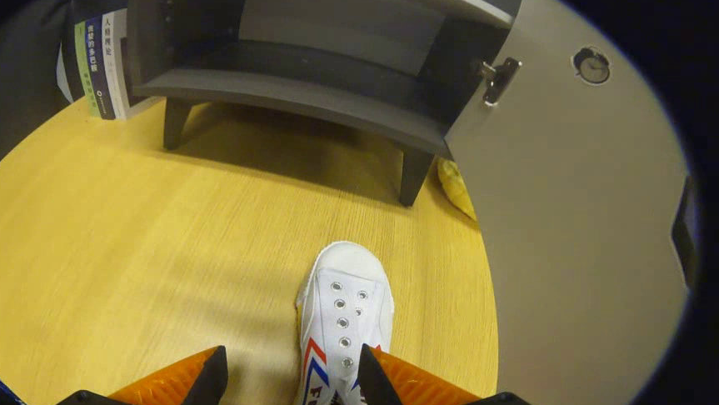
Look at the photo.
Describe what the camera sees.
A white sneaker with red and blue stripes sits on a light wood-coloured surface, between two orange and black gripper fingers. Behind it is a dark rack on short legs, with a few books standing to its left. A large pale panel with a metal latch and a round fitting stands on the right.
From where this photo was taken, how far away is the wooden table near column 94, row 252?
Looks like 17.4 centimetres.
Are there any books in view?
Yes, at the upper left.
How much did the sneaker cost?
The photo can't show what the sneaker cost.
